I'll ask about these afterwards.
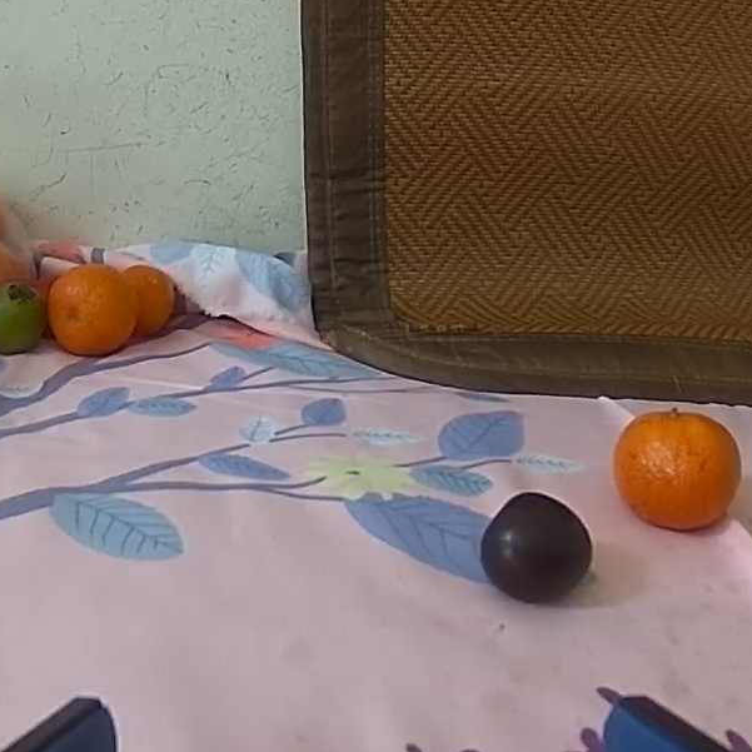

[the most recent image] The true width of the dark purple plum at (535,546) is 2.9 cm.
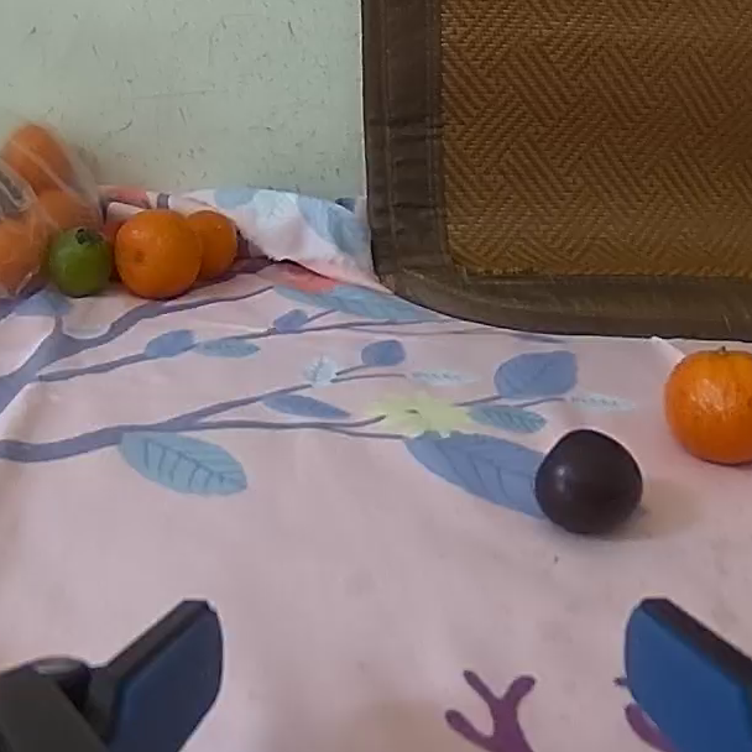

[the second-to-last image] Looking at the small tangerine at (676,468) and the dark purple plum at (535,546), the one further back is the small tangerine.
